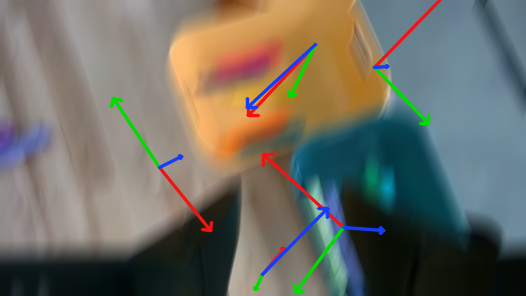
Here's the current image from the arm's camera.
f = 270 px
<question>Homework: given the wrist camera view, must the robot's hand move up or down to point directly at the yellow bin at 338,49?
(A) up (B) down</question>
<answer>(A) up</answer>
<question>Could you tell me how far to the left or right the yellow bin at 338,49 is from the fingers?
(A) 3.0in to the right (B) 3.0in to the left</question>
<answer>(A) 3.0in to the right</answer>
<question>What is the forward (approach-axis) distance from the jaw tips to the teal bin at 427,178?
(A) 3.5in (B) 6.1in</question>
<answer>(B) 6.1in</answer>
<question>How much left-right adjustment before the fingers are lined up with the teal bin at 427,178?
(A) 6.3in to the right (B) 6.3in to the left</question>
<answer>(A) 6.3in to the right</answer>
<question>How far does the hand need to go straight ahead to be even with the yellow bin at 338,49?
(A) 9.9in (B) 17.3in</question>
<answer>(A) 9.9in</answer>
